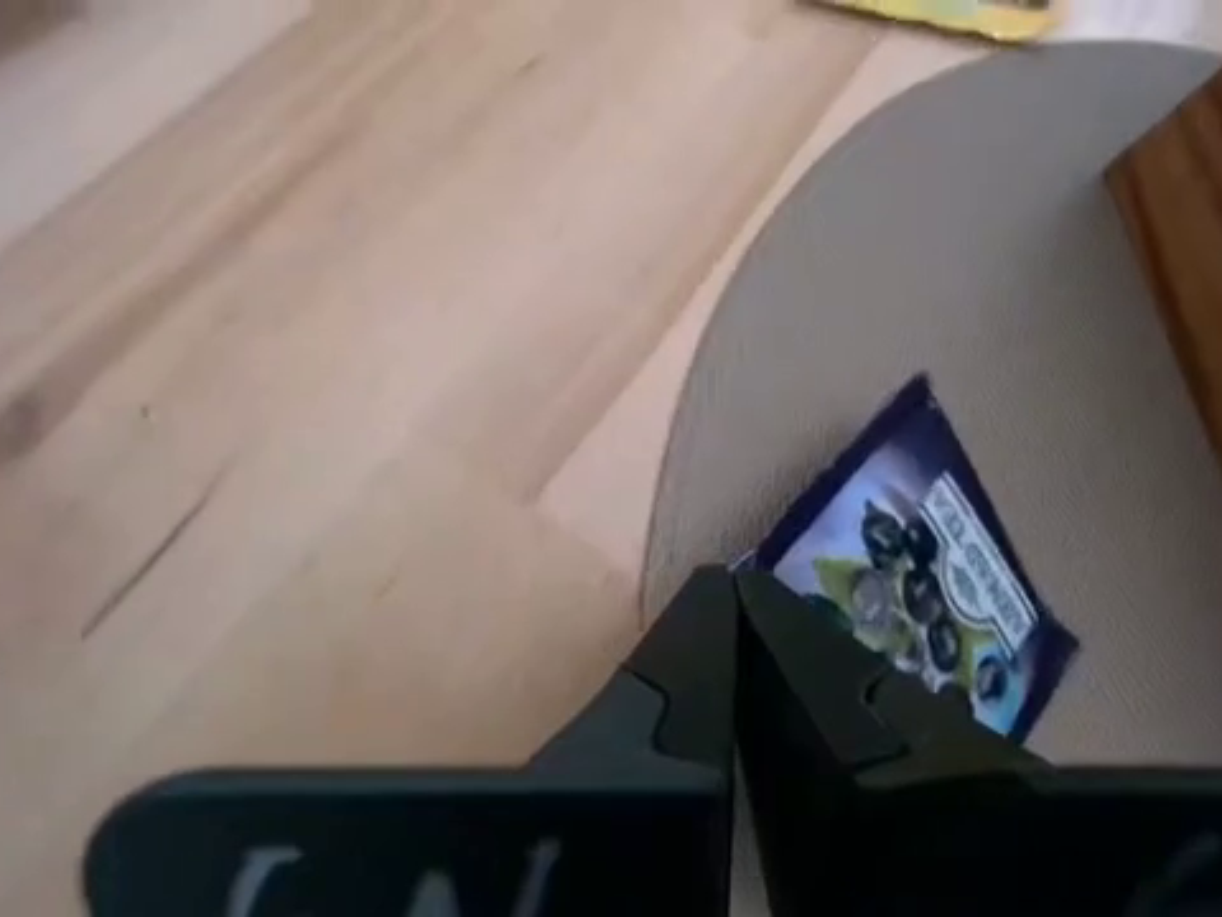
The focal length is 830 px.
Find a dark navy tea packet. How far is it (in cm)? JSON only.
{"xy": [887, 546], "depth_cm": 14.7}
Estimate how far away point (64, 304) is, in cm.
12.5
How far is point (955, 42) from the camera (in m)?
0.209
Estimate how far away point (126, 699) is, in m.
0.111
